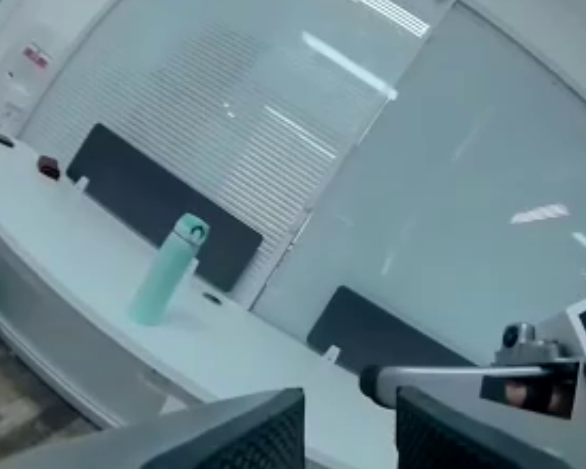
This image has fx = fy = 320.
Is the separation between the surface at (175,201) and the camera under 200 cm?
yes
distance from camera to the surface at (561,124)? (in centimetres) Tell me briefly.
About 112.7 cm from the camera.
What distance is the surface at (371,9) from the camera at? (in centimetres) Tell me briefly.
Close to 120.3 cm.
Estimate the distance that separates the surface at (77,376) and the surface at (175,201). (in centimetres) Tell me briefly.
About 78.6 cm.
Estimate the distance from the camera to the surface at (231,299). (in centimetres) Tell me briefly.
Depth: 113.8 cm.
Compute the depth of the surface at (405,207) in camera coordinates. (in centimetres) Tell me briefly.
Roughly 114.1 cm.
